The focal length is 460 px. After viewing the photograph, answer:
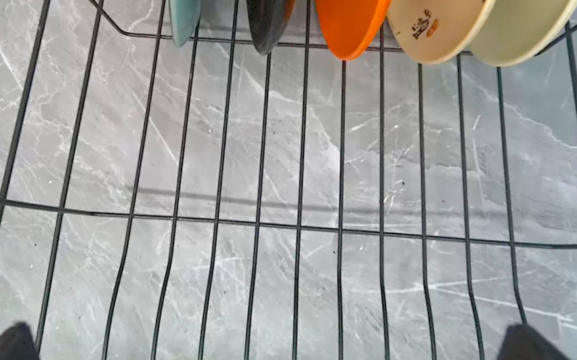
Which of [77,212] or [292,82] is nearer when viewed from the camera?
[77,212]

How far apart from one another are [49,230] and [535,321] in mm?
322

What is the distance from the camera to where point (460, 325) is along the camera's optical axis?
31.4cm

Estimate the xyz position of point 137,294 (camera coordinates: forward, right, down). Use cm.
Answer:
(31.3, -9.9, 6.6)

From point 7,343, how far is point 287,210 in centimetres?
23.5

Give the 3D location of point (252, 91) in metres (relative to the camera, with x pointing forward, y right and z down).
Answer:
(0.327, -0.028, -0.062)

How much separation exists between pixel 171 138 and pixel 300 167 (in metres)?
0.094

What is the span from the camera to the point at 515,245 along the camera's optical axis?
1.046 ft

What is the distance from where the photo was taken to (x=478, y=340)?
0.313 meters

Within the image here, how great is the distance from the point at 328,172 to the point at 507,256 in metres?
0.127

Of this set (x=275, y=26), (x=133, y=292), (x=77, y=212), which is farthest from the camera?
(x=133, y=292)

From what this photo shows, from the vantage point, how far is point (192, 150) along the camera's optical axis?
1.058ft

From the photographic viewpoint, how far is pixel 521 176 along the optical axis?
32.5 centimetres

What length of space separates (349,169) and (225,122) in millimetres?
93

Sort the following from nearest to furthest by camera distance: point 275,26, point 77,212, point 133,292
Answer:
point 275,26 < point 77,212 < point 133,292

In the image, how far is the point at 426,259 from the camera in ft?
1.042

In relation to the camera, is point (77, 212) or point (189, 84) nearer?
point (77, 212)

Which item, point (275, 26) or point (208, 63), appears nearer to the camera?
point (275, 26)

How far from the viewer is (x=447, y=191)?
32.2 cm

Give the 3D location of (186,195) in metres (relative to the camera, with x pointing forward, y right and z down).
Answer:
(0.319, -0.071, 0.008)

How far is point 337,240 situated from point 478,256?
0.093 m

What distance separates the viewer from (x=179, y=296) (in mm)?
313

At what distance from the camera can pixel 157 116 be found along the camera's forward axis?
32.5 cm
